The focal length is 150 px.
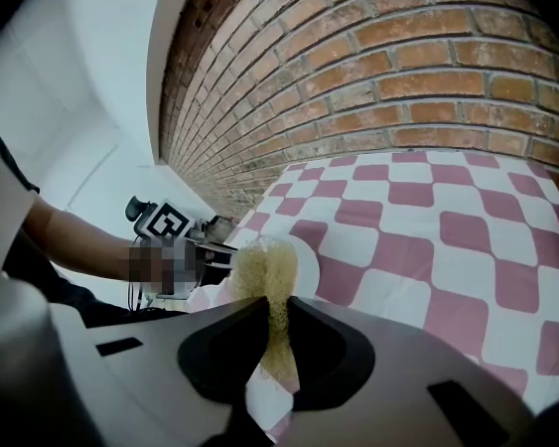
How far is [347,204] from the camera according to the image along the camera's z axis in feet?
0.963

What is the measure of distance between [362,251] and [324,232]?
3.27 inches

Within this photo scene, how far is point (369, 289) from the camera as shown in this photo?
6.85 inches

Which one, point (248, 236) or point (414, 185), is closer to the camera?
point (414, 185)

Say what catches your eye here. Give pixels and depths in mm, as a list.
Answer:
- plate [306, 258]: 257 mm

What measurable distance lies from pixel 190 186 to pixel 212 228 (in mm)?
843

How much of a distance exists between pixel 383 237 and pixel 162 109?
140.4 cm

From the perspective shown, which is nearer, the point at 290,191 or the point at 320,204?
the point at 320,204

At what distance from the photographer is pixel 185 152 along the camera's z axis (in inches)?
45.53

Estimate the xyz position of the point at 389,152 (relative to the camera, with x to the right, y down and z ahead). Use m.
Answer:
(0.288, -0.186, 0.319)

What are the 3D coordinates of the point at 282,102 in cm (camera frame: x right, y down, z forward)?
(1.0, -36.8, 38.5)

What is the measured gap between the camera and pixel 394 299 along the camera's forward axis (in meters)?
0.148

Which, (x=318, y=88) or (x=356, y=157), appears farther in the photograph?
(x=356, y=157)

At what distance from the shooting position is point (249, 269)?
0.114 meters

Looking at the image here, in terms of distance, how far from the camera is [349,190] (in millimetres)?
316

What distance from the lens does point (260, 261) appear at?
0.372ft

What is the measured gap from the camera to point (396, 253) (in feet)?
0.596

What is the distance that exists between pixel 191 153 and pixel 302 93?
1148mm
